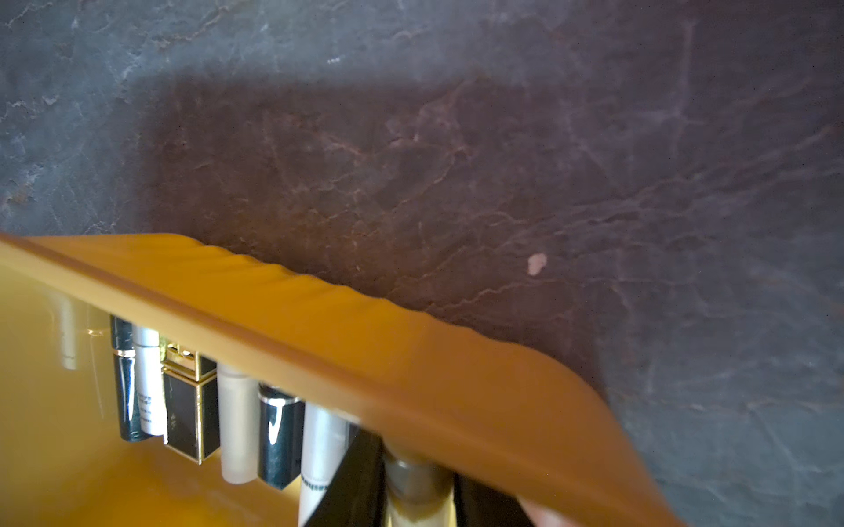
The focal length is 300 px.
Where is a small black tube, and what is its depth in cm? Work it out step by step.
Position in the image: (282, 409)
Edges: (259, 436), (302, 436)
Span in pixels = 302 − 259 = 43 px
Physical span ≈ 1.7 cm
Depth = focal length × physical span / span in pixels = 300 × 1.7 / 43 = 11.9 cm
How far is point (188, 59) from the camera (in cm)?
12.7
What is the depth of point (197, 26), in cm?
12.3
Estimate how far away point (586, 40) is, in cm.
8.5
